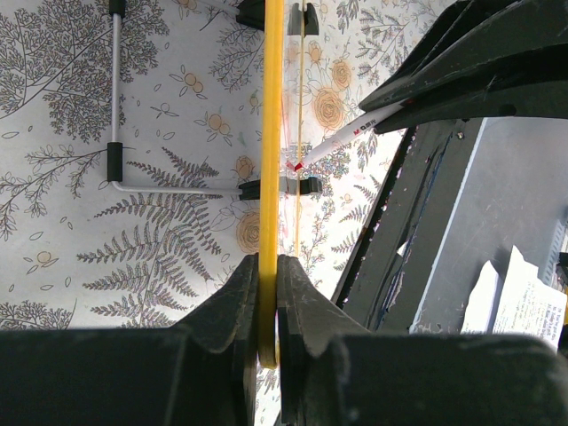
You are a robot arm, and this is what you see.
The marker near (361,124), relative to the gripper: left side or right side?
Pretty sure it's right.

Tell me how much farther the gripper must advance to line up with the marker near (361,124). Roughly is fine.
Around 0.11 meters to go.

